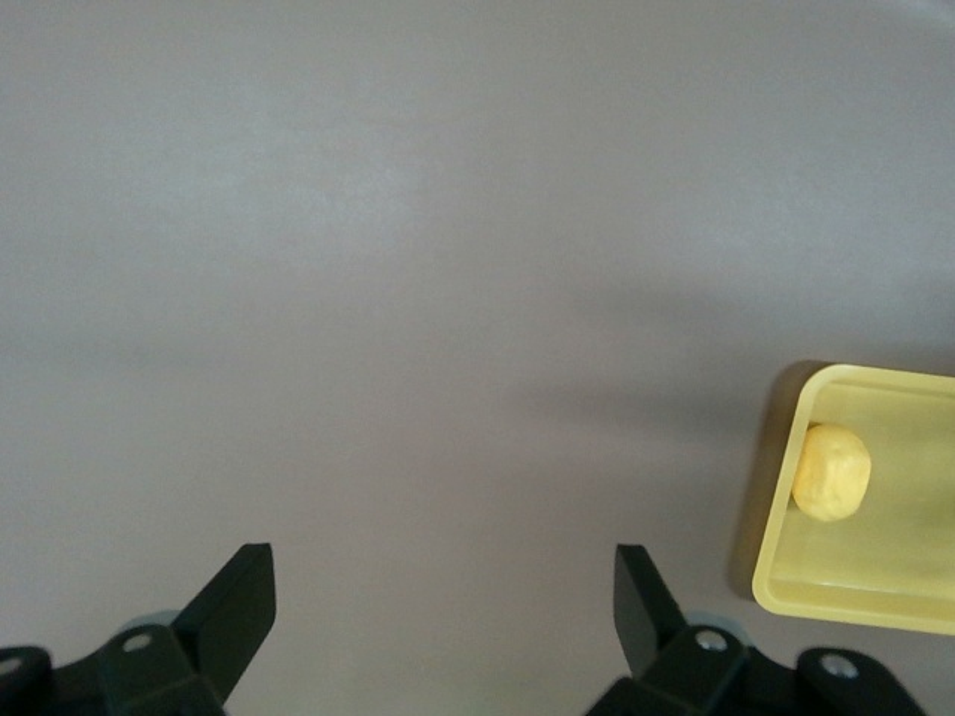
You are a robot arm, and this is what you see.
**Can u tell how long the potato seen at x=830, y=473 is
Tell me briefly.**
89 mm, roughly.

